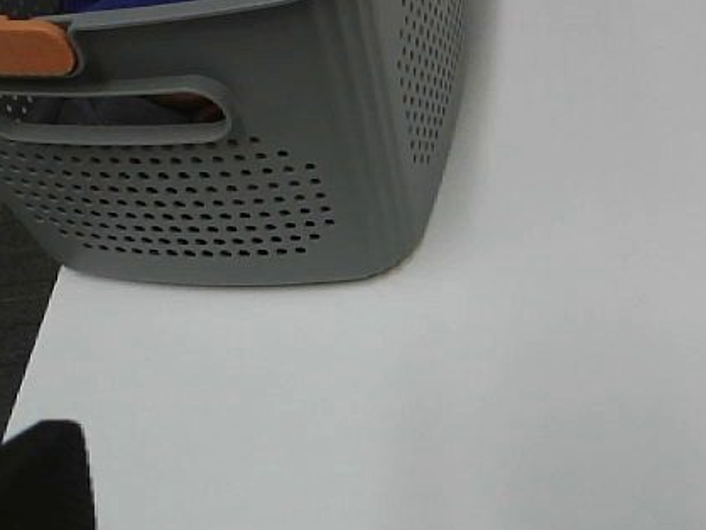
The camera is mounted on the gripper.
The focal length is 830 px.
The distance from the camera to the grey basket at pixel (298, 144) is 384 millimetres.
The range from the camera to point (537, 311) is 438 millimetres.
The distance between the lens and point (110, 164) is 412 millimetres.
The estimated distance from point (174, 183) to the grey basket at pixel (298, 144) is 71 millimetres.
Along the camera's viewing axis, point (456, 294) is 456 millimetres out.
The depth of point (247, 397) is 442 millimetres.
